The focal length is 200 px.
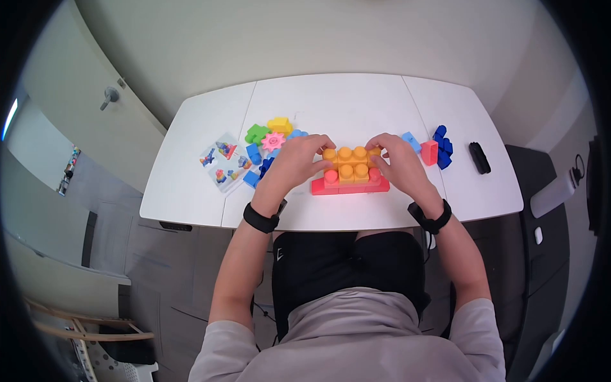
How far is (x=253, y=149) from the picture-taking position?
1.758 ft

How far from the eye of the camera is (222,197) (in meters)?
0.52

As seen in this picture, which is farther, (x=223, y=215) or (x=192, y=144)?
(x=192, y=144)

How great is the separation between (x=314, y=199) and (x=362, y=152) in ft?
0.55

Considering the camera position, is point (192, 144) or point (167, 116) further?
point (167, 116)

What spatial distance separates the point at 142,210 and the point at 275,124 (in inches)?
23.39

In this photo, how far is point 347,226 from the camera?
0.49 metres

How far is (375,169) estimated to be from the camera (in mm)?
409

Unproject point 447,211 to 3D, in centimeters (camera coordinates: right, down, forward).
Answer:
(25.3, 3.8, 28.2)

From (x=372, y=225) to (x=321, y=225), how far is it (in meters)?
0.14

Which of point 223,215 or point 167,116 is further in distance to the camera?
point 167,116

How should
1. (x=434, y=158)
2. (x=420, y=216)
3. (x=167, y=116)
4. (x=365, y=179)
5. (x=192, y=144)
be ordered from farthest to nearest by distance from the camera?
(x=167, y=116), (x=192, y=144), (x=434, y=158), (x=365, y=179), (x=420, y=216)

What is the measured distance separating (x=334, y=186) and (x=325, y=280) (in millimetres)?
247

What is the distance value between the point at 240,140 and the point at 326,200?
33.5cm

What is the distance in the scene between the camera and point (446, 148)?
460 mm

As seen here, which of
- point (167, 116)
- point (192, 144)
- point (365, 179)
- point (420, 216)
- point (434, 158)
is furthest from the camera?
point (167, 116)

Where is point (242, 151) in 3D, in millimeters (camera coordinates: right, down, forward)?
(-192, -121, 574)

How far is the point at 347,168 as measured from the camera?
405mm

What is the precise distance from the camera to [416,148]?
1.562 feet

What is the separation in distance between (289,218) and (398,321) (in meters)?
0.36

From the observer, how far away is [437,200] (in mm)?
295

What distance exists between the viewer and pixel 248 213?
352 mm

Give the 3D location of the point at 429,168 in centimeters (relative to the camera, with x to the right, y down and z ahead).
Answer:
(34.6, -5.9, 46.9)
